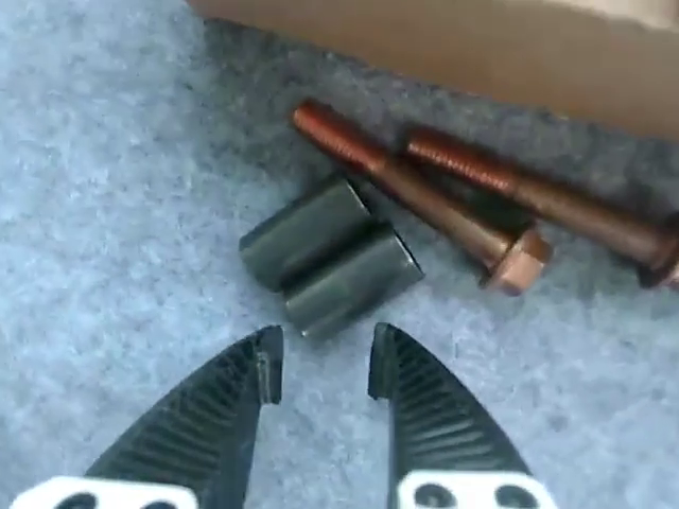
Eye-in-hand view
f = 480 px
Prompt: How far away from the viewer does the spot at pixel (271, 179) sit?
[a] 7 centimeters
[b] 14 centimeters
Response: [b] 14 centimeters

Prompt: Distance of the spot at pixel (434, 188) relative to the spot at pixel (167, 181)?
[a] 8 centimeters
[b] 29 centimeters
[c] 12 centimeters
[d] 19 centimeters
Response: [a] 8 centimeters

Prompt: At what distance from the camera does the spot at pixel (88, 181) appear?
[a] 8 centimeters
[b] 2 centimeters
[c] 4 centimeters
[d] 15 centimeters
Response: [d] 15 centimeters

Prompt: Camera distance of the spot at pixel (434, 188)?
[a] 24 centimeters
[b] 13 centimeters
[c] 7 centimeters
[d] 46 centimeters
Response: [b] 13 centimeters

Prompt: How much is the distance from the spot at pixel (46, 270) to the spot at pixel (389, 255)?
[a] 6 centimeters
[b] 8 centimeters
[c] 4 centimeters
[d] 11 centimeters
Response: [d] 11 centimeters

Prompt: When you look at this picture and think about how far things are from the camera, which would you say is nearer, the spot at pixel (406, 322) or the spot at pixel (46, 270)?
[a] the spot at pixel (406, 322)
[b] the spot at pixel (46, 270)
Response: [a] the spot at pixel (406, 322)

